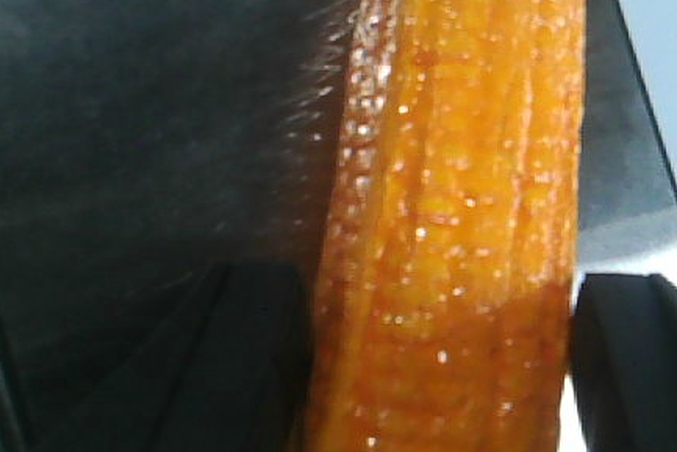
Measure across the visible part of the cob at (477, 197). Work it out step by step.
Physical size ≈ 3.7 cm
Edge pixels: (334, 184), (577, 207)
Size in pixels = √((577 − 334)² + (207 − 184)²) = 244 px
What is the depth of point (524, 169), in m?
0.11
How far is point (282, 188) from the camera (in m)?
0.14
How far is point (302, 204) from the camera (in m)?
0.14
